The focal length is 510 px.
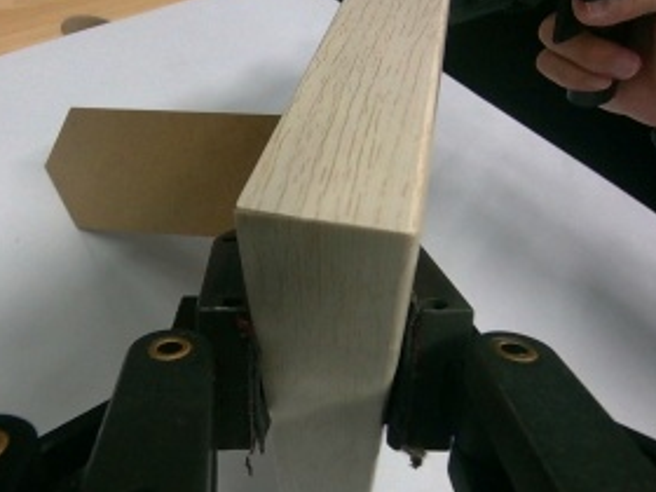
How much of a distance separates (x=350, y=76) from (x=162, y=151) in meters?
0.17

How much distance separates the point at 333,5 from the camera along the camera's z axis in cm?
53.8

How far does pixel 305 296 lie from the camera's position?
7.1cm

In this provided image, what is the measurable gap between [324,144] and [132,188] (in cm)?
18.7

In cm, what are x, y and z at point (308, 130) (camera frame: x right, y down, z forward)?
(-0.3, -1.8, 7.9)

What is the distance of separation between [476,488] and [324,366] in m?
0.03

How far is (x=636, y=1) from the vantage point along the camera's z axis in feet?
0.82

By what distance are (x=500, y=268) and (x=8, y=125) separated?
13.03 inches

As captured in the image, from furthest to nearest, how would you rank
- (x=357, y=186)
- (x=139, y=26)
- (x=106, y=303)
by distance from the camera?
1. (x=139, y=26)
2. (x=106, y=303)
3. (x=357, y=186)

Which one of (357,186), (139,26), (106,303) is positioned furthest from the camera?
(139,26)

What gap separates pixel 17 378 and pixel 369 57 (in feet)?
0.62

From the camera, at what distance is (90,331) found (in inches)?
8.65

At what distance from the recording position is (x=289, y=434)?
0.09 metres

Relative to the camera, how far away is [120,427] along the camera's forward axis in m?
0.06

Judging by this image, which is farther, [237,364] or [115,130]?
[115,130]

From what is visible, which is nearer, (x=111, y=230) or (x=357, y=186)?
(x=357, y=186)

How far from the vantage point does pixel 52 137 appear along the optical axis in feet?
0.91

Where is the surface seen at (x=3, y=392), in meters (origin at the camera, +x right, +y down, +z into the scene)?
(-0.131, 0.059, 0.189)

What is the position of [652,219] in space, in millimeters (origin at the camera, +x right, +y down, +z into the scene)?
(306, -25, 523)

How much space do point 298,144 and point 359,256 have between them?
2.1cm

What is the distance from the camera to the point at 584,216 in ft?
1.55

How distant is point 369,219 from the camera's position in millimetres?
64
